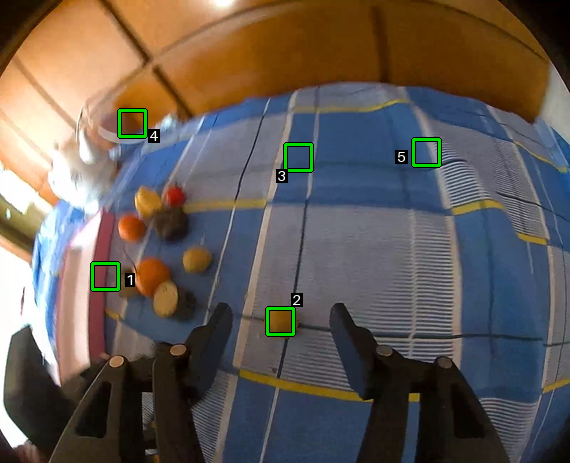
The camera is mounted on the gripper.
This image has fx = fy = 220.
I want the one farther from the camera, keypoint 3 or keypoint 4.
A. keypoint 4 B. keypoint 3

A. keypoint 4

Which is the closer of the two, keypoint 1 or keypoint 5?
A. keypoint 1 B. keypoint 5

B. keypoint 5

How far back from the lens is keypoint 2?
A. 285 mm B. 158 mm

B. 158 mm

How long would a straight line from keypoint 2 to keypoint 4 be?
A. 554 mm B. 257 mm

A. 554 mm

